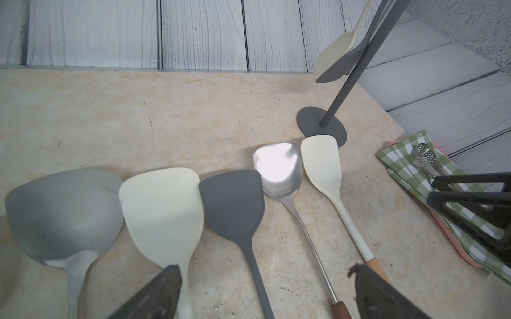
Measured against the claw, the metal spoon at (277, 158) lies right.
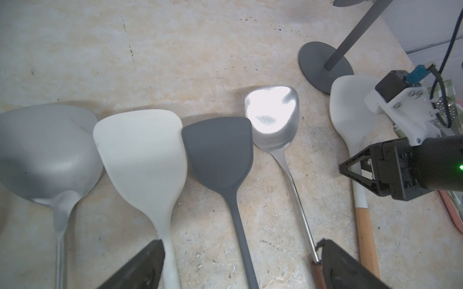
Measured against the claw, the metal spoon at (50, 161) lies left.
